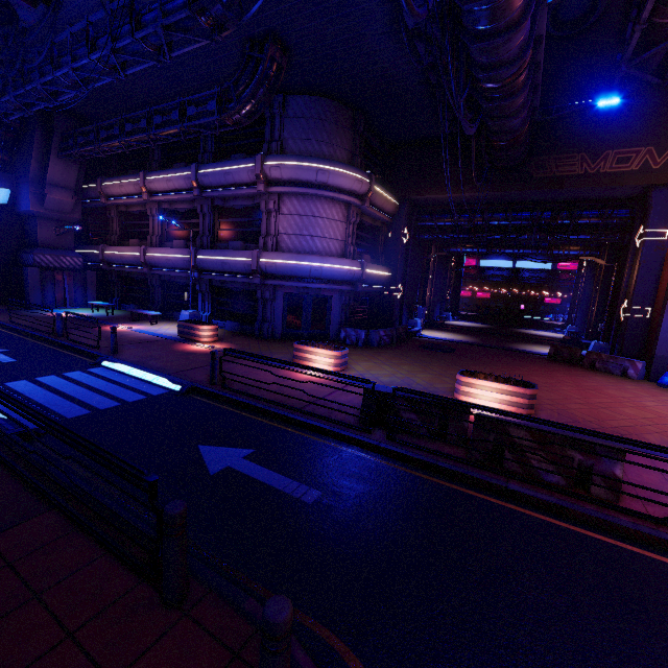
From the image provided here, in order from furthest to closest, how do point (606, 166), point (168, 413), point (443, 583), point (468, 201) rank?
point (468, 201) > point (606, 166) > point (168, 413) > point (443, 583)

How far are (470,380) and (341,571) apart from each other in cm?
745

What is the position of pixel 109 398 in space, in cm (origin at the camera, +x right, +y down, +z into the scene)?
(-614, 175, 912)

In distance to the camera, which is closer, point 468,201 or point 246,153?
point 246,153

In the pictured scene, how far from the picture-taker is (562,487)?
6.17m

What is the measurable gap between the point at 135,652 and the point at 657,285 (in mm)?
23123

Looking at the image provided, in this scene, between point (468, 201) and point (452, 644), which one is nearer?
point (452, 644)

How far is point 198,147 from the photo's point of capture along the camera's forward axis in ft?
66.9

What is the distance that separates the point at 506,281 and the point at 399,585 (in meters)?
56.7

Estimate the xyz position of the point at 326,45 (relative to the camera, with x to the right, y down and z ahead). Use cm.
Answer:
(-31, -1154, 1335)

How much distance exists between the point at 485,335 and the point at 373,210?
14796mm

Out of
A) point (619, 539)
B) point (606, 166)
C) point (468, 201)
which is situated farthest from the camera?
point (468, 201)

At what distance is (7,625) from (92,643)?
0.87 m

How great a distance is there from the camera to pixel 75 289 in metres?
24.4

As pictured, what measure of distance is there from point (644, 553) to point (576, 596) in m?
1.78

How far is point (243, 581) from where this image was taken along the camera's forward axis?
399 centimetres

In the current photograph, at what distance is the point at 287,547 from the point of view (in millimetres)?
4551

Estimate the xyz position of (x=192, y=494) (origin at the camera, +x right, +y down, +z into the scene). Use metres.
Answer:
(-2.32, 2.63, 5.48)

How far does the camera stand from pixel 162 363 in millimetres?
12109

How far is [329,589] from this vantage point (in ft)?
13.1

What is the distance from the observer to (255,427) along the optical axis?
8.06 meters

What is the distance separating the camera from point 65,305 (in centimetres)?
2381

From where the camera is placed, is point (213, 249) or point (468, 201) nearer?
point (213, 249)
